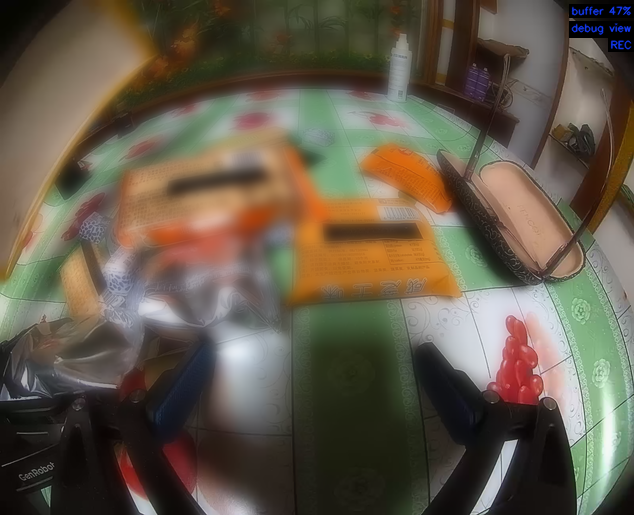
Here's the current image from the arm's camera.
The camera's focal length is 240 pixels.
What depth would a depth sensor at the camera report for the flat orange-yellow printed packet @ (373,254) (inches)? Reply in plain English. Around 5.0 inches.
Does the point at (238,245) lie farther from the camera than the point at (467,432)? Yes
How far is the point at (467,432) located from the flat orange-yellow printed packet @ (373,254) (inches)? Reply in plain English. The distance is about 3.8 inches.
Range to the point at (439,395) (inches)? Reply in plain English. Depth: 3.1 inches.
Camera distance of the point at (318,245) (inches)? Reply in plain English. 5.1 inches from the camera.
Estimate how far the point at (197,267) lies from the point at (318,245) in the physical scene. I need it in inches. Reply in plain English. ~2.5 inches
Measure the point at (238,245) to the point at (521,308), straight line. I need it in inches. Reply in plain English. That's roughly 7.5 inches.
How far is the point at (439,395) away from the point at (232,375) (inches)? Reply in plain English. I get 3.7 inches.
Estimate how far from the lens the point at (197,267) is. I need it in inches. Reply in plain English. Around 4.5 inches.
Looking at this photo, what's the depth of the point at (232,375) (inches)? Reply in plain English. Looks like 4.2 inches.
